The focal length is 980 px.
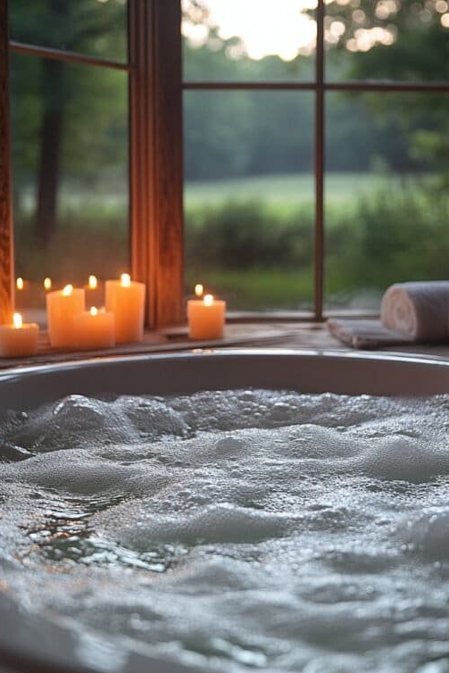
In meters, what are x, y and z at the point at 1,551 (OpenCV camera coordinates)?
(-0.31, 0.30, 1.37)

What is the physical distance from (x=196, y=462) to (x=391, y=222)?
6.10ft

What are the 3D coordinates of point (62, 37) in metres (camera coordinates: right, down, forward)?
(-0.48, -0.88, 2.91)

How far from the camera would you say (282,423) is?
2.19 meters

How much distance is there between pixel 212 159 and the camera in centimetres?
345

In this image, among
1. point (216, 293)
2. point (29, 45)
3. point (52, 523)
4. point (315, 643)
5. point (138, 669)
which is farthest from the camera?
point (216, 293)

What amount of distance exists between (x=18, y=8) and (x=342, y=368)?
1.38 metres

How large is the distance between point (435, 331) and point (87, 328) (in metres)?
0.95

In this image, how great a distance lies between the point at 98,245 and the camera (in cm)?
311

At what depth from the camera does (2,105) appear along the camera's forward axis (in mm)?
2610

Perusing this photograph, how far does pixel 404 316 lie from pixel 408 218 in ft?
2.66

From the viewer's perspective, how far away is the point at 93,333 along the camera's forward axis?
8.90ft

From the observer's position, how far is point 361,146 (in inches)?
137

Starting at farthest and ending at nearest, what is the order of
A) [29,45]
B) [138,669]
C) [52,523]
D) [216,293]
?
1. [216,293]
2. [29,45]
3. [52,523]
4. [138,669]

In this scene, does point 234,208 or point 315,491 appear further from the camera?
point 234,208

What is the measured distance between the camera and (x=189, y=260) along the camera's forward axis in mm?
3324

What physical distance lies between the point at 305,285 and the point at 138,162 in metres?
0.71

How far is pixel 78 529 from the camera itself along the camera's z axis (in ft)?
5.01

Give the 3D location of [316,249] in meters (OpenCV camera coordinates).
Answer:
(0.31, -0.29, 3.26)

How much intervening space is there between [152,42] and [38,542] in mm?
2029

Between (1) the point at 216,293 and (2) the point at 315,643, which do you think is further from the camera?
(1) the point at 216,293

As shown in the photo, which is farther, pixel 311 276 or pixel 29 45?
pixel 311 276

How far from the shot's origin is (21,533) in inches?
58.4
